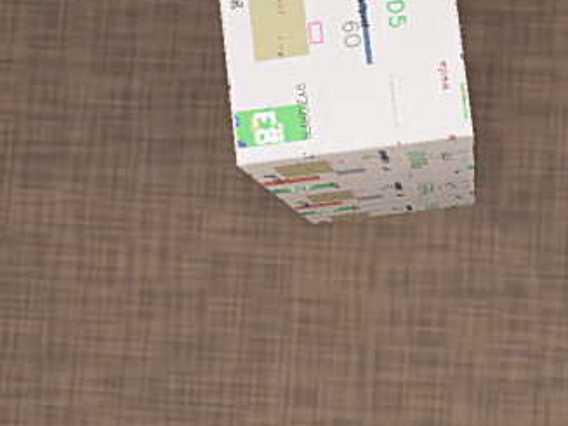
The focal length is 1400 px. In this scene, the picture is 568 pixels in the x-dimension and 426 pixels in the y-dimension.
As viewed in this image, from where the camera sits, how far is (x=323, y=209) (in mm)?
504

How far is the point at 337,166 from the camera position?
39.9 cm

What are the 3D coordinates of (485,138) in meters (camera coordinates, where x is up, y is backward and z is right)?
(0.029, -0.543, 0.079)

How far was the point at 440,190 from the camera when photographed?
48.5 cm

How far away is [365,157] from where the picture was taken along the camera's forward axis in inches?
15.28

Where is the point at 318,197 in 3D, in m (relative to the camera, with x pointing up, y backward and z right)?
(0.005, -0.467, 0.012)

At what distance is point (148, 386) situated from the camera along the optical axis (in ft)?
1.812

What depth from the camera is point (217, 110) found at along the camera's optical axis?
559mm

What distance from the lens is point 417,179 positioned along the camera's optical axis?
450 mm

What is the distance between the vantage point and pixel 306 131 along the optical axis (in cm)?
37.5

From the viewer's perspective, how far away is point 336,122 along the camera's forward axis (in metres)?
0.374
